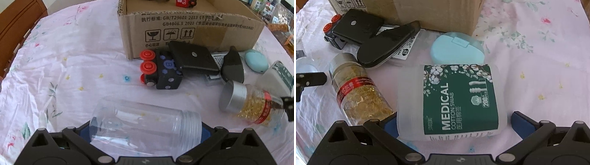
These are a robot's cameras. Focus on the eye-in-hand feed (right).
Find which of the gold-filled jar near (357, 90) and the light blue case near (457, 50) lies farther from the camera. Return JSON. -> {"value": "light blue case"}
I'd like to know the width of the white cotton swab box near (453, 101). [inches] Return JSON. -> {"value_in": 3.2}
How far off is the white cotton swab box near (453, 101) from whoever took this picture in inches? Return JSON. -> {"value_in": 4.5}
